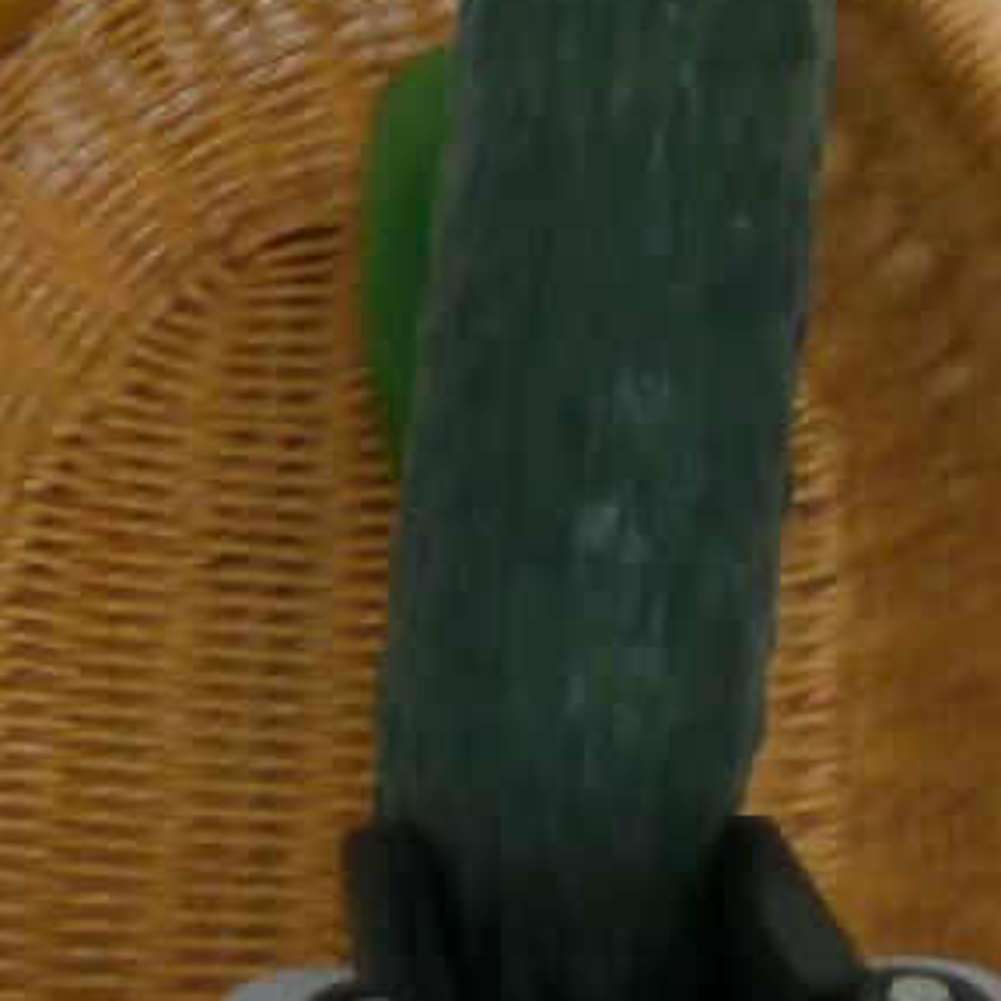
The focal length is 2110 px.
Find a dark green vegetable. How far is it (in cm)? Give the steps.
Location: (621, 267)
Edge pixels: (400, 530), (776, 567)
Span in the image = sqrt((776 - 400)**2 + (567 - 530)**2) = 378 px
Real span ~ 3.4 cm
Distance from the camera = focal length * real span / span in the image = 2110 * 3.4 / 378 = 19.0 cm
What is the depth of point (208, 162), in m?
0.443
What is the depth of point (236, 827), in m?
0.417
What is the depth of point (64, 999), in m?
0.421
